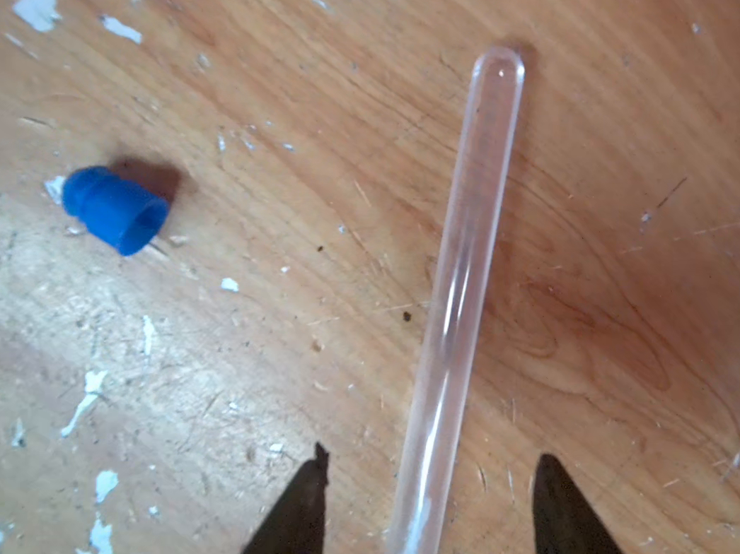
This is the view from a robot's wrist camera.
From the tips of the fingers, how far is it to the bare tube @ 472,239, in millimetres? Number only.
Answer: 61
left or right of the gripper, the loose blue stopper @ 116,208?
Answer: left
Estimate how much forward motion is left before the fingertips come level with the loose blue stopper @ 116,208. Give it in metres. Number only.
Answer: 0.043
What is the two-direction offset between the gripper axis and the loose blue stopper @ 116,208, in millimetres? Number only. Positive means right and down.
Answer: (-79, -36)
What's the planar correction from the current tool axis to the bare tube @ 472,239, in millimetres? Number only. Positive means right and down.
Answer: (11, -21)
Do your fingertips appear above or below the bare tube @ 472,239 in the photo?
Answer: below
